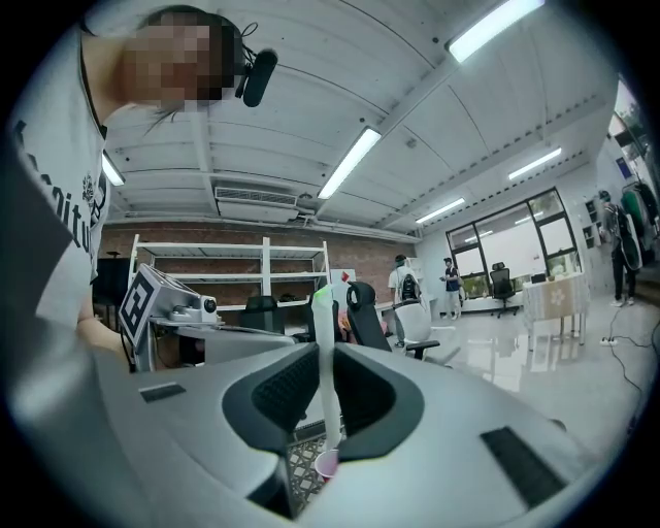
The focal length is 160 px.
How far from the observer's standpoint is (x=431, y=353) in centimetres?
111.8

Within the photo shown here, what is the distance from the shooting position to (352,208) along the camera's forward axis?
10.129 feet

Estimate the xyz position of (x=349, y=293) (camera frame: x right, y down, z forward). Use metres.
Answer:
(0.118, 0.171, 0.888)

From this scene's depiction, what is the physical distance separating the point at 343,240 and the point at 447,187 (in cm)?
236.1

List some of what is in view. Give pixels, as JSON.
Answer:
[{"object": "white straw", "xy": [325, 362]}, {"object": "small pink cup", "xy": [327, 465]}]

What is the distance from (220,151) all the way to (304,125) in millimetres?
1038

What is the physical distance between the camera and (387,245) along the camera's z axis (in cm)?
408.1

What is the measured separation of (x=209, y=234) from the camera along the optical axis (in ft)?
7.363

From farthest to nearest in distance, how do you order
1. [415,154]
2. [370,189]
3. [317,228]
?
[317,228] → [370,189] → [415,154]

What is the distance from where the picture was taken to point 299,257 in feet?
9.228

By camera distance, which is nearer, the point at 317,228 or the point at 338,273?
the point at 338,273

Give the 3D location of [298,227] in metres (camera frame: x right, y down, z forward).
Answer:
(-0.579, -0.704, 2.894)

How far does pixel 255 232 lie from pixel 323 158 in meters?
1.717

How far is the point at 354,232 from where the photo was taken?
3379 mm

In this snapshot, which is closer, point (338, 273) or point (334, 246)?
point (338, 273)

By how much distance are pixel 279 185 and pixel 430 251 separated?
443.0 centimetres

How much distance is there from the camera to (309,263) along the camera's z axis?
117.60 inches

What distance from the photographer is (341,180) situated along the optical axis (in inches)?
69.95
